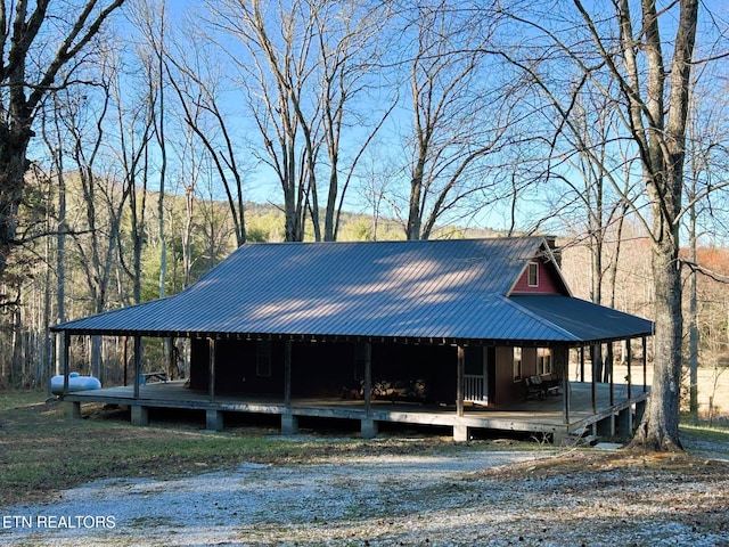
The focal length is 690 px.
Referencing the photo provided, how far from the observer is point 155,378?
28.8m

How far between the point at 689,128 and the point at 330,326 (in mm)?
13655

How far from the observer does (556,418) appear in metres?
15.3

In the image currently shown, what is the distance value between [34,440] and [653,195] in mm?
13470

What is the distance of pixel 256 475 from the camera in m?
10.6

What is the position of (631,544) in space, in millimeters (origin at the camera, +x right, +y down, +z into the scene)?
(2422, 2453, 6219)

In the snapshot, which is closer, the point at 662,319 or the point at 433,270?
the point at 662,319

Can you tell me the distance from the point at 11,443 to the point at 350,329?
24.9 ft

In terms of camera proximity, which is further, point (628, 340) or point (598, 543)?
point (628, 340)

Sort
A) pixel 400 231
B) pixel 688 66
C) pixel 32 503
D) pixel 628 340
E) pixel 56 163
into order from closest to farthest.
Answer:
pixel 32 503, pixel 688 66, pixel 628 340, pixel 56 163, pixel 400 231

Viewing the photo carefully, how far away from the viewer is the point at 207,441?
14.9 metres

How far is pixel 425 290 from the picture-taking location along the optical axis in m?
18.4

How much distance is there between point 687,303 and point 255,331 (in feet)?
106

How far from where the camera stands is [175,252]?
48.1 metres

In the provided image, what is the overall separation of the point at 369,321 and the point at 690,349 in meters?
19.3

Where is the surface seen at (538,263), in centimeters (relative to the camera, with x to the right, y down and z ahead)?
(505, -28, 1992)

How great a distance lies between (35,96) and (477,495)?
1165cm

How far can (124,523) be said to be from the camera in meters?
7.66

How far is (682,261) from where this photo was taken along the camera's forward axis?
1132cm

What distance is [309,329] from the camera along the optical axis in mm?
16547

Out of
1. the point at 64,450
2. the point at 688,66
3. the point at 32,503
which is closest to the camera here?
the point at 32,503

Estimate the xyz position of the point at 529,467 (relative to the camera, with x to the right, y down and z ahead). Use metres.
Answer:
(2.56, 3.02, 10.66)

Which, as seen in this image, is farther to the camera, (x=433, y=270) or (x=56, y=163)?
(x=56, y=163)
